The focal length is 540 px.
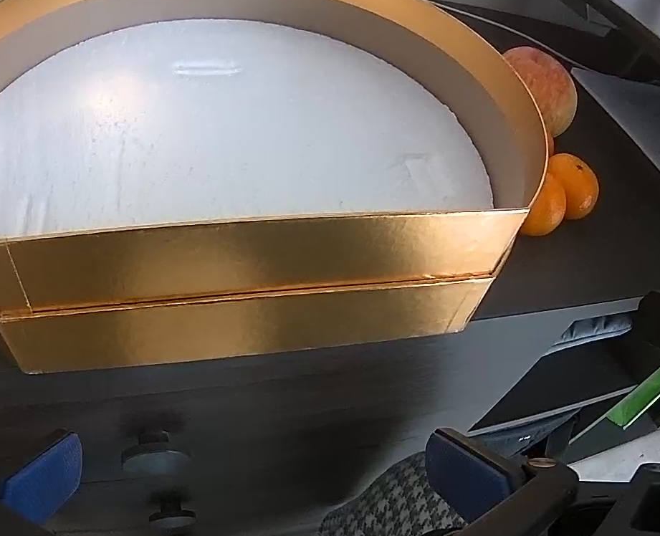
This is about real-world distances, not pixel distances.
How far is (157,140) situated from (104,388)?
155mm

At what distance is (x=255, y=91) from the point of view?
36.6 centimetres

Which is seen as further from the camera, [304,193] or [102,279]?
[304,193]

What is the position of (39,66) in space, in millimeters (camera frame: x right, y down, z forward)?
(-221, -163, 350)

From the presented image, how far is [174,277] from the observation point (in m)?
0.197

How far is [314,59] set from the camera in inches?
16.03

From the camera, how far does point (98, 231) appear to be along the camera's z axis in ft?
0.557

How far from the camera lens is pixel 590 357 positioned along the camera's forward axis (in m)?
0.654

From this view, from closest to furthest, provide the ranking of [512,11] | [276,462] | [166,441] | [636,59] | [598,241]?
[166,441] → [598,241] → [276,462] → [636,59] → [512,11]

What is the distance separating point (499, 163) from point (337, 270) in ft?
0.570

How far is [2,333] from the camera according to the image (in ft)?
0.632

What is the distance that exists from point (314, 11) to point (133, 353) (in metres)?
0.336

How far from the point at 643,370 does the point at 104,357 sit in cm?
68.8

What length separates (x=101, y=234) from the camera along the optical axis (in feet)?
0.560

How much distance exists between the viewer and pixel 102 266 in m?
0.181

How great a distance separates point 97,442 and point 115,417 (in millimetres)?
40

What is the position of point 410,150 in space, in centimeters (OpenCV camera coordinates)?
(5.5, -7.9, 35.2)

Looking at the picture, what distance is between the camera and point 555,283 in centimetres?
32.4

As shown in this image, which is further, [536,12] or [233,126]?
[536,12]

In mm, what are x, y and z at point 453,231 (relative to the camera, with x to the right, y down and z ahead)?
(52, -15, 219)

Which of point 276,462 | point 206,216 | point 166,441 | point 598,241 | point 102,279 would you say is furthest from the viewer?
point 276,462

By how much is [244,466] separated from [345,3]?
39.2cm
